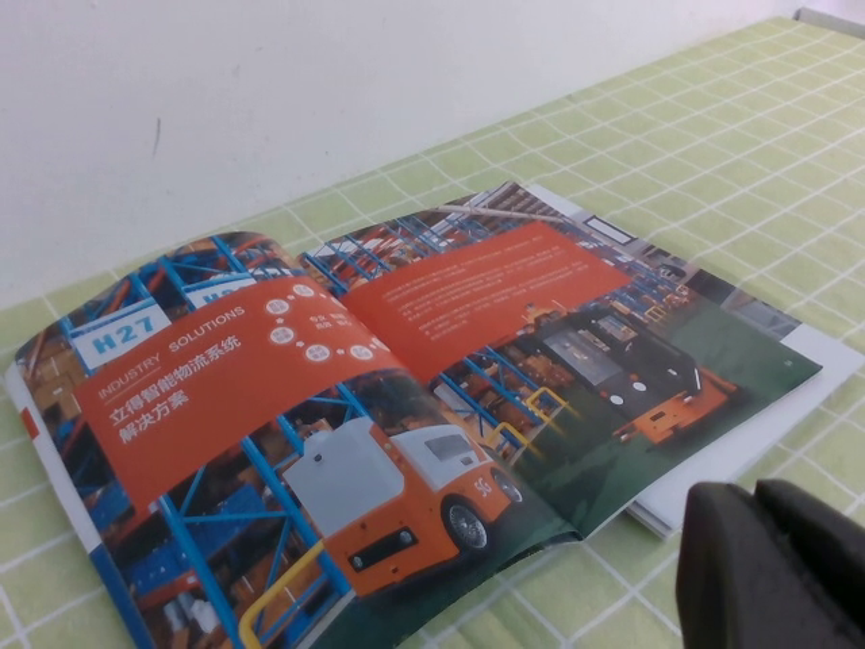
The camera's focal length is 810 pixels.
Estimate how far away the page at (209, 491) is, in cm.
41.2
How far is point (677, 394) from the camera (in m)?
0.499
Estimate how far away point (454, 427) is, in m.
0.436
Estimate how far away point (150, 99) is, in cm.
54.4
